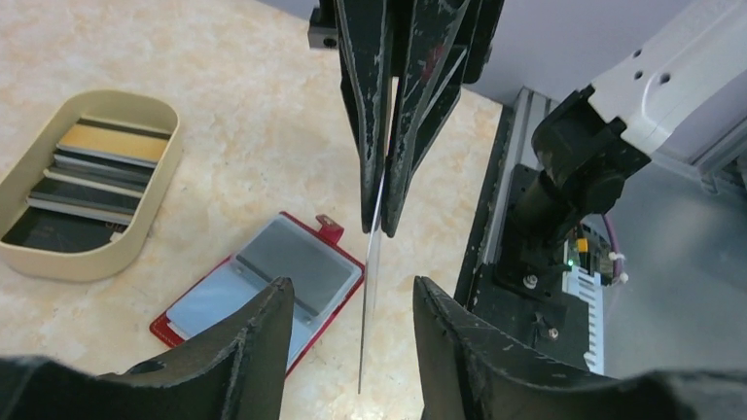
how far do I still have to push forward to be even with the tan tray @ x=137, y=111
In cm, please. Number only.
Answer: 26.9
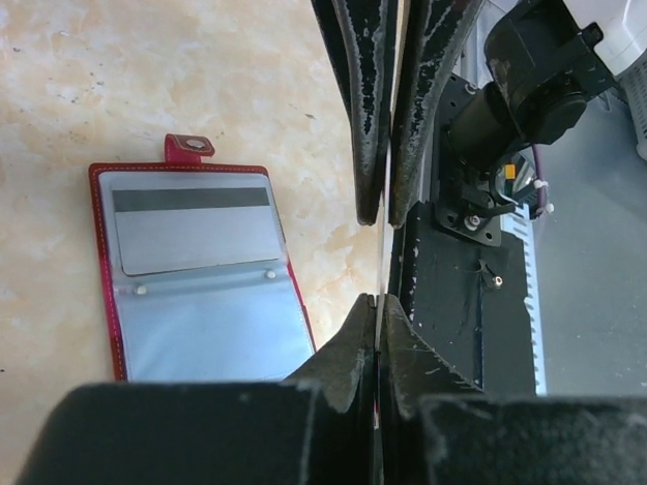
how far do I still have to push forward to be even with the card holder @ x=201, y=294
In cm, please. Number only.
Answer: 5.5
